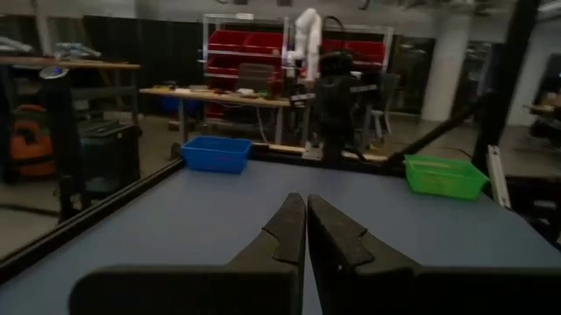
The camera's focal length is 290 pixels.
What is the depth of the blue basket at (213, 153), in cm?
66.0
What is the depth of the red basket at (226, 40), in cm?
401.9
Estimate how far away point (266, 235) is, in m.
0.072
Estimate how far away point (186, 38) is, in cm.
404.6
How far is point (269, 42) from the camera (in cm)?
376.4
